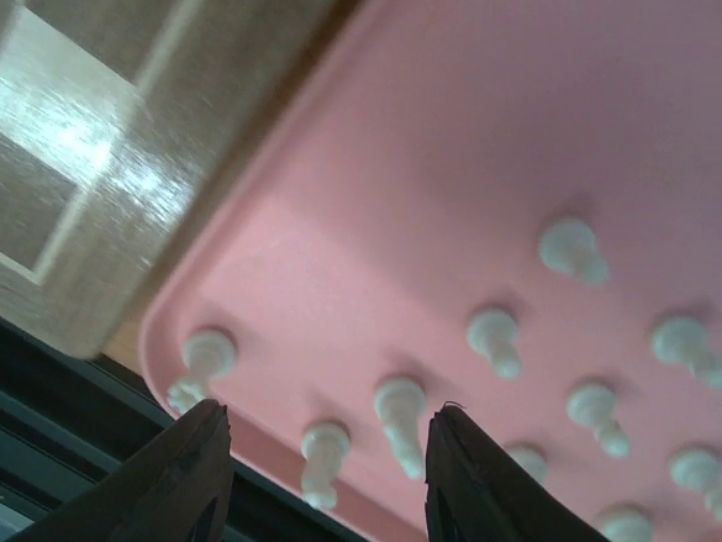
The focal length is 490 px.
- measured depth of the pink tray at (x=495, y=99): 13.0 cm
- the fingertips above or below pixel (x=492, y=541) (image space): above
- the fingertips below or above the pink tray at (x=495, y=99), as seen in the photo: below
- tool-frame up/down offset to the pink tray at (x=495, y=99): up by 5.5 cm
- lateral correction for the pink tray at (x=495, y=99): right
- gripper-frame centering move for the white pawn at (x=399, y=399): right by 2.2 cm, down by 4.2 cm
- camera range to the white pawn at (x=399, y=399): 16.4 cm
